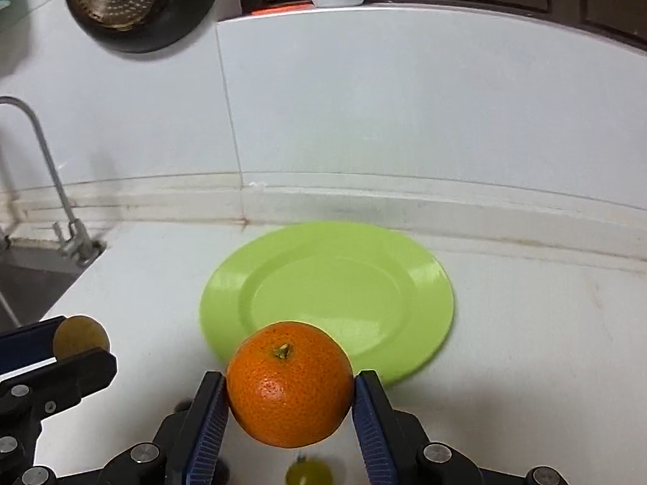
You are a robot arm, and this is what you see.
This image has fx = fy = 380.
Query: If I'm looking through this camera, how far away is the plain lime-green plate at <364, 284> (cm)? Digits only.
Result: 34.5
Query: How much jaw opening does the small orange fruit at <289, 379> require (cm)? Digits only.
Result: 3.8
Query: In this picture, how far from the camera is the small orange fruit at <289, 379> (cm)? Digits only.
Result: 10.4
